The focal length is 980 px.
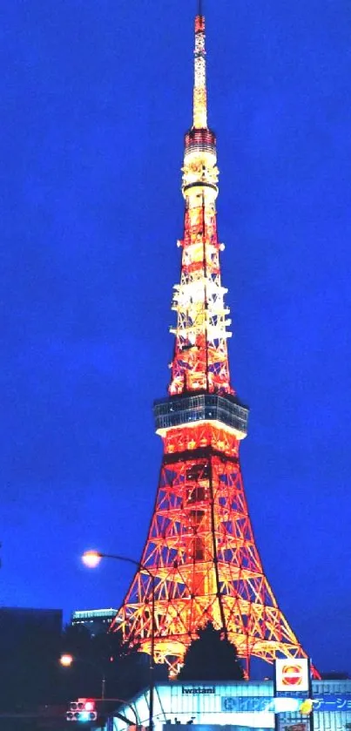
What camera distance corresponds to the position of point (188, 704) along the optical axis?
67188 mm

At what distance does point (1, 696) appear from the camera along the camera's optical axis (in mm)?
72250

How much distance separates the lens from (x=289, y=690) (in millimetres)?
39719

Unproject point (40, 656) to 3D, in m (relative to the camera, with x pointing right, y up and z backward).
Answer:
(-10.33, -22.26, -74.81)

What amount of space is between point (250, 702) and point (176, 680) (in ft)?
18.6

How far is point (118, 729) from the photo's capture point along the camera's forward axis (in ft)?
210

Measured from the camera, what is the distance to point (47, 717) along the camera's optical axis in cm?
6781

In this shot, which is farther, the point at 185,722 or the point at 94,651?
the point at 94,651

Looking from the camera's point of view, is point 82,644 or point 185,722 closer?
point 185,722

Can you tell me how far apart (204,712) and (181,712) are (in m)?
1.56

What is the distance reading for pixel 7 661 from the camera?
74.9m

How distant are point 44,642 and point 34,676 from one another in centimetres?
385

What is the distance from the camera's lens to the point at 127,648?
79.4 m

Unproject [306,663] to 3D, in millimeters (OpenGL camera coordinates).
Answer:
(5325, -12142, -39844)

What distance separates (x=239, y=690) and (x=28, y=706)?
16.1 meters

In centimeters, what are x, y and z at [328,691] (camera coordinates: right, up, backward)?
(1002, -2130, -6391)

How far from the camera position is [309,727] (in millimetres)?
36375

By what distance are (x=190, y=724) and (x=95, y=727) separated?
13132 millimetres

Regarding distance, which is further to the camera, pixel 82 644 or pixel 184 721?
pixel 82 644

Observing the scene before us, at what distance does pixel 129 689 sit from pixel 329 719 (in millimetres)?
20142

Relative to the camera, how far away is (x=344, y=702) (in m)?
56.6
